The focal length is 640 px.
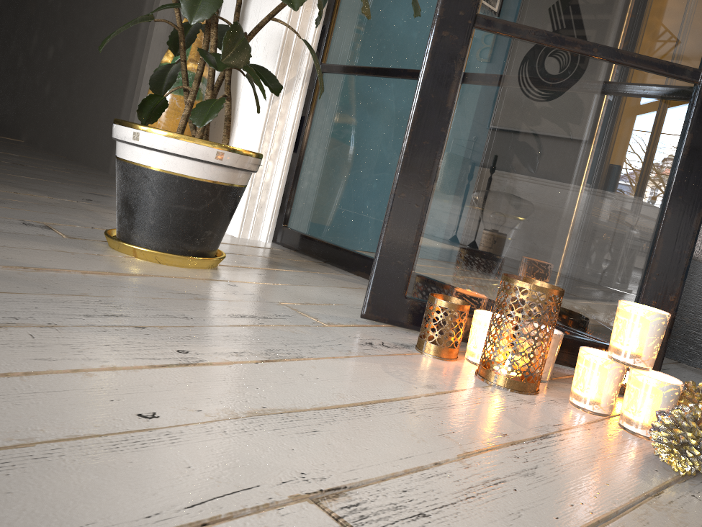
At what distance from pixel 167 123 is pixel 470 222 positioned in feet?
3.82

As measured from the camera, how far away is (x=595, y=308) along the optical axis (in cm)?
135

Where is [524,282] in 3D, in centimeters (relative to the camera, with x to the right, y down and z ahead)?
(29, 3, 108)

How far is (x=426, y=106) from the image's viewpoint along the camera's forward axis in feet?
4.19

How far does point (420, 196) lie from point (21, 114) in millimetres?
4179

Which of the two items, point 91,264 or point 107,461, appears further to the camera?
point 91,264

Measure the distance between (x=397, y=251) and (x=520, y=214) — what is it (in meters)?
0.27

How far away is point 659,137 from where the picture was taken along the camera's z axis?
1299 mm

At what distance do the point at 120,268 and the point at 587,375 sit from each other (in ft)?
3.00

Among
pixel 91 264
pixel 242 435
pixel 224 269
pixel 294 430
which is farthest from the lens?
pixel 224 269

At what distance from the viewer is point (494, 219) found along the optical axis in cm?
132

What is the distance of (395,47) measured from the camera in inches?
76.6

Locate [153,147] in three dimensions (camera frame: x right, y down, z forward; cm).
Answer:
(-43, -25, 137)

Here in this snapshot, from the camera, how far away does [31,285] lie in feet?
3.44

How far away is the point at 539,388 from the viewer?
116cm

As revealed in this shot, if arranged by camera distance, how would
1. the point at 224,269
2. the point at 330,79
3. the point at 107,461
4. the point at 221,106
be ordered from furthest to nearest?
the point at 330,79, the point at 224,269, the point at 221,106, the point at 107,461

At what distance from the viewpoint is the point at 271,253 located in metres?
2.01

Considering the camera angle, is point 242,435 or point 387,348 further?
point 387,348

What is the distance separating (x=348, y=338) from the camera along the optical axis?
1.19 m

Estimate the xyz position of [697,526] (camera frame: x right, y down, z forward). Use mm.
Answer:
(394, 299, 742)

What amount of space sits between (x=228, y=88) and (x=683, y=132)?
3.35ft

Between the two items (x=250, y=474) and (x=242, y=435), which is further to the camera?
(x=242, y=435)

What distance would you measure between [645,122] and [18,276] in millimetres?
1230
